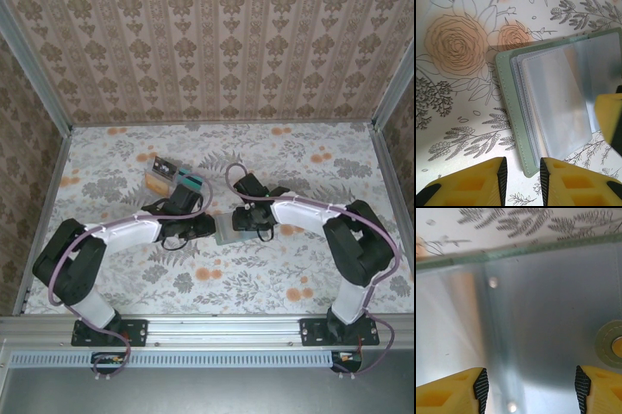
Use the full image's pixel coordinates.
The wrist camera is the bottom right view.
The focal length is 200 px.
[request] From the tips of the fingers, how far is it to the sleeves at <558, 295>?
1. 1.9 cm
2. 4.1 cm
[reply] 2
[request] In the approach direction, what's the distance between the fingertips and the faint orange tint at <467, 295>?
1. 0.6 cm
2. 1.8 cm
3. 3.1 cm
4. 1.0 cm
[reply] 3
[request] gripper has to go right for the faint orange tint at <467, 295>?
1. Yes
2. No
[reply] 2
